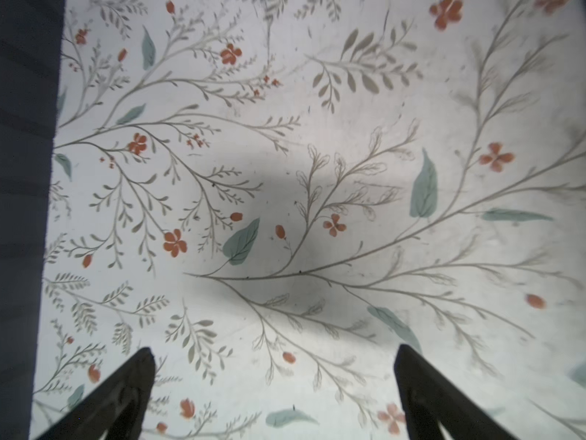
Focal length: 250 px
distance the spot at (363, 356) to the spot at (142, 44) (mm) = 252
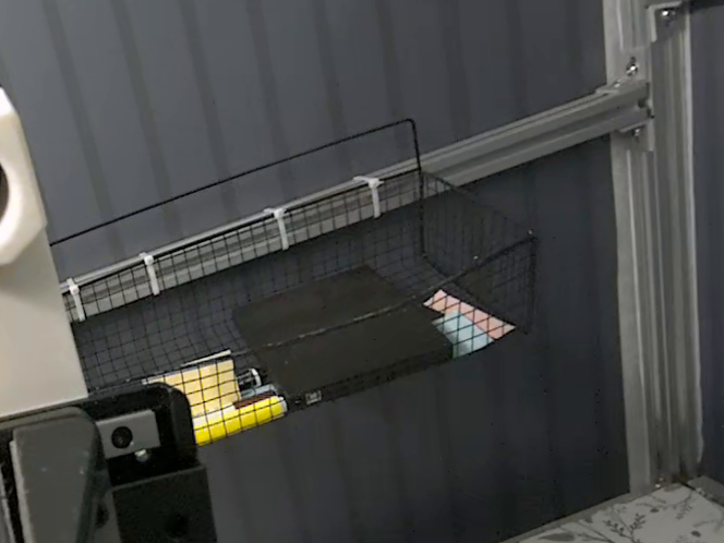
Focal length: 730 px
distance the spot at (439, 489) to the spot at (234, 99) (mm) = 452
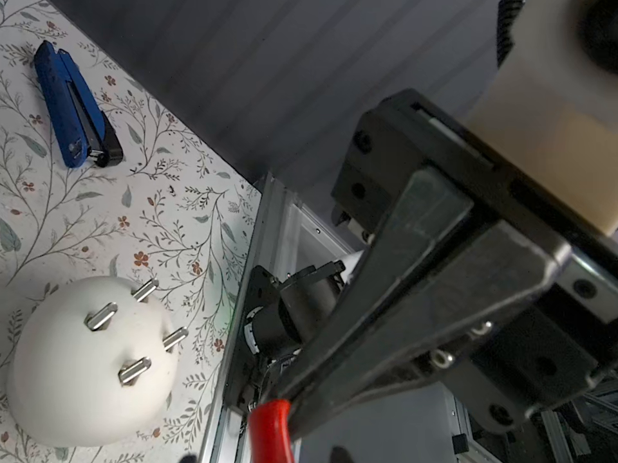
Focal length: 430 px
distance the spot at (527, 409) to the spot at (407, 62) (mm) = 571
